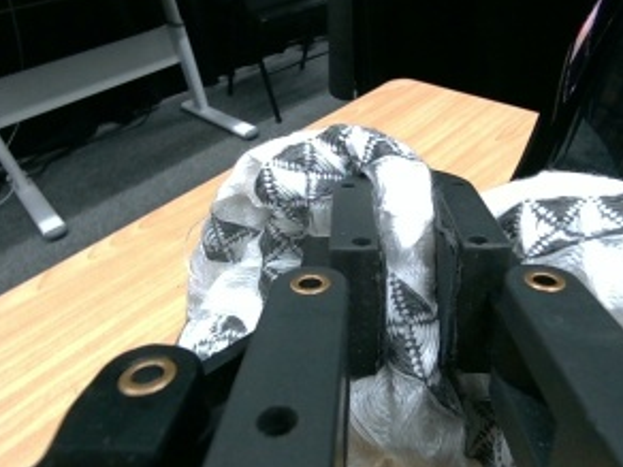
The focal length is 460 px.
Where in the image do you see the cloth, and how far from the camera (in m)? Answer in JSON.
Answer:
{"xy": [374, 173], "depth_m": 0.106}

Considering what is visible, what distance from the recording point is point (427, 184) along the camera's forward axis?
104 mm

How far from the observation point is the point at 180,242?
0.409 metres

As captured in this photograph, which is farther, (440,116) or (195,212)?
(440,116)

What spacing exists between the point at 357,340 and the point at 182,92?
7.755 ft

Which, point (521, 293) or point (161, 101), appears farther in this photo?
point (161, 101)

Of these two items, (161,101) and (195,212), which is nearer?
(195,212)

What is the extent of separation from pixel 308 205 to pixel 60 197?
1.870 metres

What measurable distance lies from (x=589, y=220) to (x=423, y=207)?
3.7 centimetres

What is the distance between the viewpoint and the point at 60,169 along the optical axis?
6.267 ft

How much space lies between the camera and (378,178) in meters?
0.104

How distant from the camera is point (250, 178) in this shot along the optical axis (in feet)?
0.384

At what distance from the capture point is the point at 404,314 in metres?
0.090

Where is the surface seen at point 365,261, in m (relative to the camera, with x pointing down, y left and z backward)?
(0.005, -0.010, -0.079)

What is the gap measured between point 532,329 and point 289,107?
206.6 centimetres

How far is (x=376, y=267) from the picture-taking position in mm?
80

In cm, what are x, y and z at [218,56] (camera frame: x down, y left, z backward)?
(-82.3, 42.3, -220.4)

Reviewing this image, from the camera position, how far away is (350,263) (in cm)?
8.0
